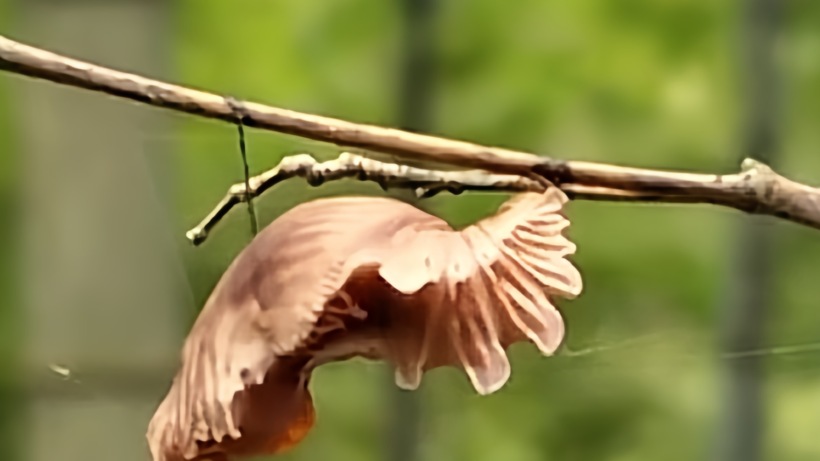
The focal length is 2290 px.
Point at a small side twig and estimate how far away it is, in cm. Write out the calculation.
Pixel: (359, 172)
Opposite edges: (186, 235), (541, 181)
Size in the image = sqrt((541 - 186)^2 + (235 - 181)^2) = 359 px
Actual size ≈ 2.2 cm
Distance = focal length * actual size / size in the image = 2290 * 2.2 / 359 = 14.0 cm
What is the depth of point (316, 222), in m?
0.140
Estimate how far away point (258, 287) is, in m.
0.139
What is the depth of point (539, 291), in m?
0.137
